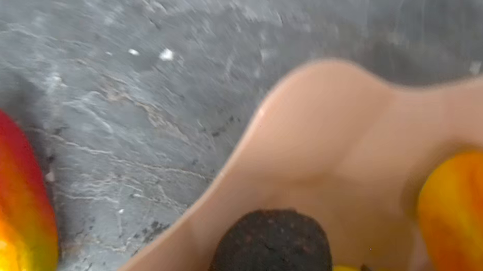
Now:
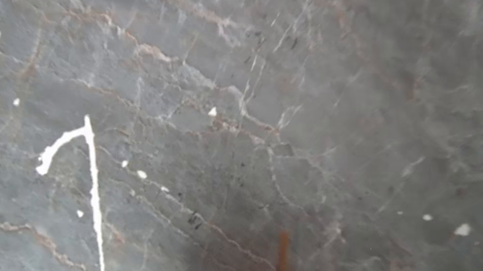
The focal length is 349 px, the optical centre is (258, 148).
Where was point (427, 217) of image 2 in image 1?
[133, 51]
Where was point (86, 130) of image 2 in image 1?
out of view
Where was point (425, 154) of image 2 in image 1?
[123, 3]
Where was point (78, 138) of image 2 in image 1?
out of view
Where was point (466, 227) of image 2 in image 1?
[169, 52]
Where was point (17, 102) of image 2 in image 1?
out of view
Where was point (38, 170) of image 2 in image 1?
out of view
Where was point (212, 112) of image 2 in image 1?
out of view
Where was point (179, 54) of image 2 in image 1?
out of view
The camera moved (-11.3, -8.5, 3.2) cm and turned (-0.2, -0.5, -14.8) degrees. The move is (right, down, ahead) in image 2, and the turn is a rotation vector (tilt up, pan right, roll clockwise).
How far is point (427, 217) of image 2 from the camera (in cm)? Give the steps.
In image 1: (133, 51)
Lens distortion: small, but non-square pixels can throw off triangulation
Depth by eye: about 13.8 cm
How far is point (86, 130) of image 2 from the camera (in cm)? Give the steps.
In image 1: out of view, so can't triangulate
Depth by eye: about 12.5 cm
